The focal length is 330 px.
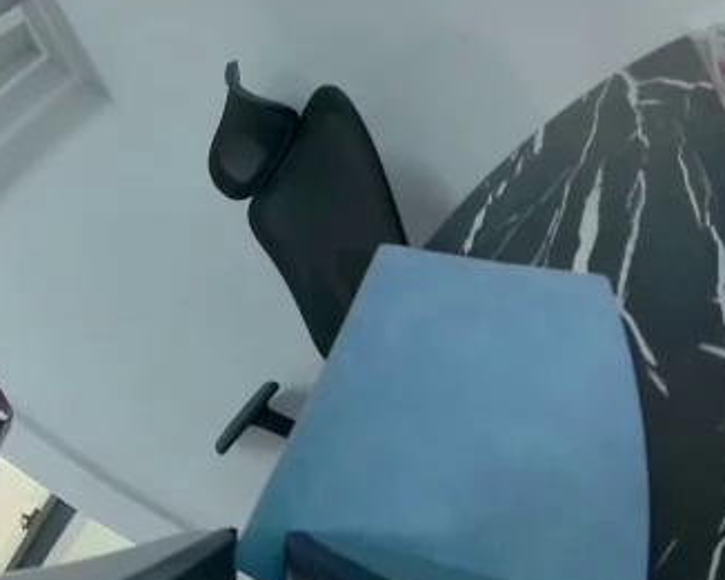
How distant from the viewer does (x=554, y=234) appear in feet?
0.975

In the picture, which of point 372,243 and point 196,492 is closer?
point 372,243

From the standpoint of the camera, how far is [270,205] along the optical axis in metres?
0.780

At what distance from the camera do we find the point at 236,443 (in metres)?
0.836

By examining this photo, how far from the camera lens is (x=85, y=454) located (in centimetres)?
59.4

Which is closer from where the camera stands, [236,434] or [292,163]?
[292,163]

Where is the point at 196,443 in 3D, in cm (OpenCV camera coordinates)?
(-44.4, 41.9, 77.5)

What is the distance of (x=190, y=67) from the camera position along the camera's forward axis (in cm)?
71.5

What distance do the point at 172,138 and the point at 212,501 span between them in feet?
3.698

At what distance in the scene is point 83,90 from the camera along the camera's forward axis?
84.0 centimetres

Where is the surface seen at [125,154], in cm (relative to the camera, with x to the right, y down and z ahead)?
(-70.0, -46.6, 87.1)

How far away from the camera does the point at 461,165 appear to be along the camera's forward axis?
668 millimetres

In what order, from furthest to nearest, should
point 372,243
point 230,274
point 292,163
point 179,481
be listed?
point 230,274 → point 179,481 → point 292,163 → point 372,243

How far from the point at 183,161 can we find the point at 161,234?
26.2cm

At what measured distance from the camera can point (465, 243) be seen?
412 mm

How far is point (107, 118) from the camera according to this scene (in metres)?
0.865

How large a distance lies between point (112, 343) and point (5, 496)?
1.032 metres

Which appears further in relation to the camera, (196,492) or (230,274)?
(230,274)

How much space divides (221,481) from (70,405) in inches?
18.92

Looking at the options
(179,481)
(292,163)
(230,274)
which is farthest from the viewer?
(230,274)

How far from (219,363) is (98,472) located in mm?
460

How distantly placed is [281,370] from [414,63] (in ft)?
2.700

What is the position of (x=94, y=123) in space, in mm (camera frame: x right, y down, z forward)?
(-806, -595, 838)
